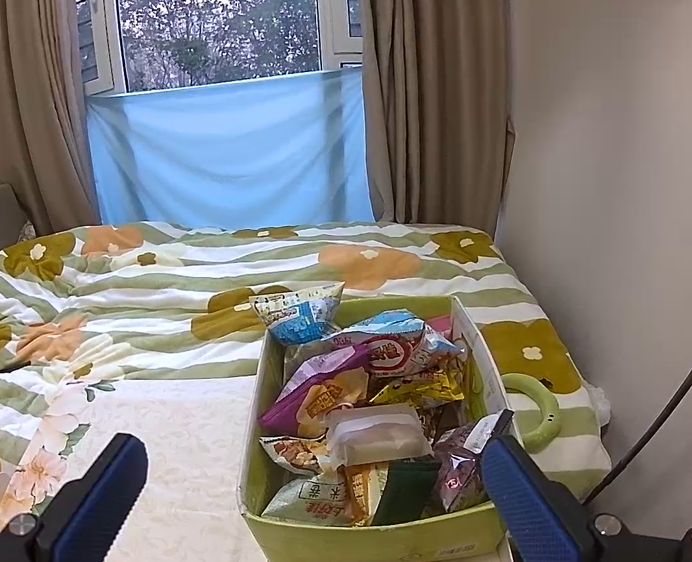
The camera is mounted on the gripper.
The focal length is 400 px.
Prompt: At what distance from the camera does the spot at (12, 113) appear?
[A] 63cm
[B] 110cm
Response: [B] 110cm

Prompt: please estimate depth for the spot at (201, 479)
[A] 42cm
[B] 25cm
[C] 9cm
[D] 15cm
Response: [A] 42cm

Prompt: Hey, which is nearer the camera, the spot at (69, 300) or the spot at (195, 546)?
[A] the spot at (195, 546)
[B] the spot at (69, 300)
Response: [A] the spot at (195, 546)

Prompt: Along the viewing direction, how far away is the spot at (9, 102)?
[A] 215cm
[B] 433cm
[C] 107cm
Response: [C] 107cm

